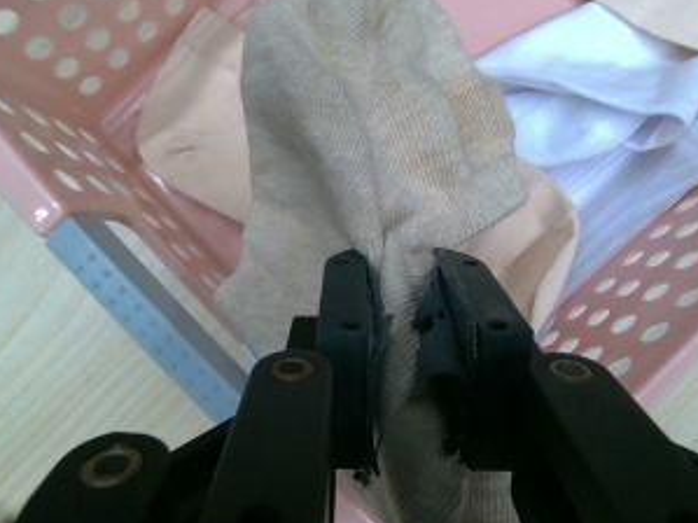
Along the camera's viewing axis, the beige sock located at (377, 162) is 0.094 m out.
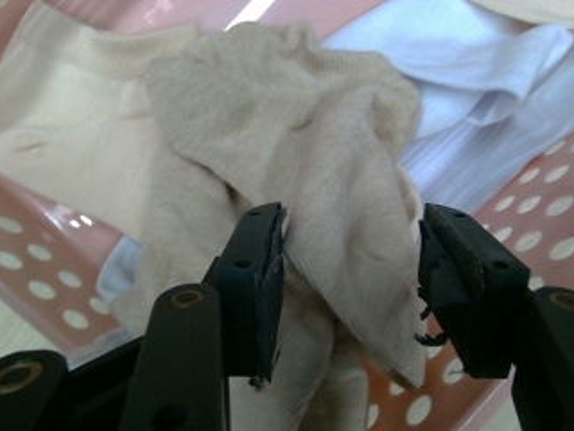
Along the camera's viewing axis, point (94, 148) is 0.167 m out.
